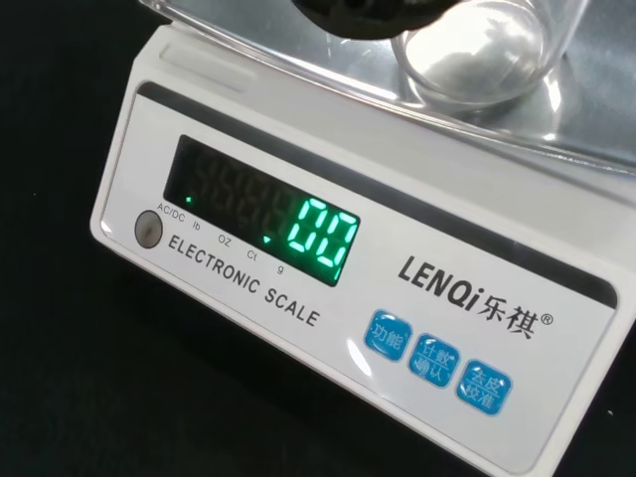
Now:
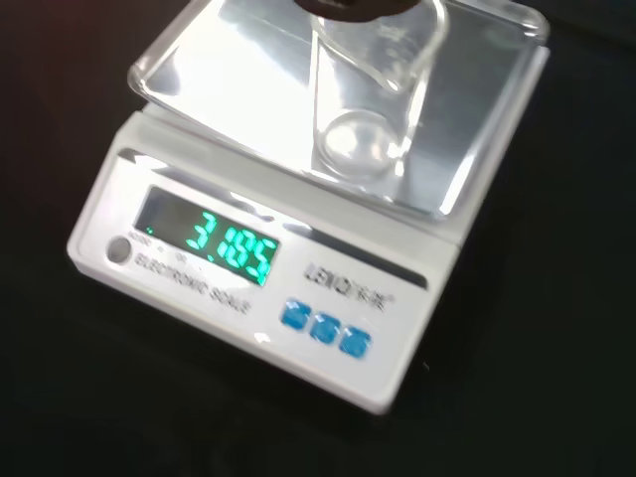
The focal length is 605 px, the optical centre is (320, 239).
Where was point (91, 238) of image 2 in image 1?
[115, 213]
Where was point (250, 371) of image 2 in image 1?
[328, 404]
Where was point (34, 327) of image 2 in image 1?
[59, 326]
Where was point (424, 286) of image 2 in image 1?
[610, 301]
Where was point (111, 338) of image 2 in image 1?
[149, 345]
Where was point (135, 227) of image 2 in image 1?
[166, 196]
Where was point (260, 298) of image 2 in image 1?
[333, 305]
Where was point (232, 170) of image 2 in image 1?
[289, 107]
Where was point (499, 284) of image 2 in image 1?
out of view
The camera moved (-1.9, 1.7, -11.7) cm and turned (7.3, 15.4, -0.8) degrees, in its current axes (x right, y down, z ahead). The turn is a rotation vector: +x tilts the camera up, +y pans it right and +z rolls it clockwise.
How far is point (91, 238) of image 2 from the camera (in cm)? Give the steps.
In image 1: (115, 213)
Lens distortion: small
Without the rotation = (115, 213) rotated by (-7.3, -15.4, 0.8) degrees = (-91, 288)
Disparity in x = -91 − 91 = -182 px
Pixels from centre = -91 − 320 = -411 px
Depth = (focal length × move right − pixels from centre × move ahead) / disparity = (605 × (-1.9) − (-411) × (-11.7)) / (-182) = (-1149.5 − 4808.7) / (-182) = -5958.2 / (-182) = 32.7 cm
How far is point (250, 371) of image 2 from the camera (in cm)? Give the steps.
In image 1: (328, 404)
Lens distortion: small
Without the rotation = (328, 404) rotated by (-7.3, -15.4, 0.8) degrees = (155, 497)
Disparity in y = 497 − 371 = 126 px
Pixels from centre = 497 − 239 = 258 px
Depth = (focal length × move down − pixels from centre × move ahead) / disparity = (605 × 1.7 − 258 × (-11.7)) / 126 = (1028.5 − (-3018.6)) / 126 = 4047.1 / 126 = 32.1 cm
